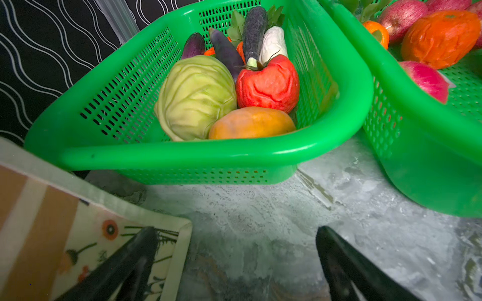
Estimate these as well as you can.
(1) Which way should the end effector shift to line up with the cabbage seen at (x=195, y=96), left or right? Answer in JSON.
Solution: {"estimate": "left"}
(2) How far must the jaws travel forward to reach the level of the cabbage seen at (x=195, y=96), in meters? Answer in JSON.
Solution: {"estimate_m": 0.094}
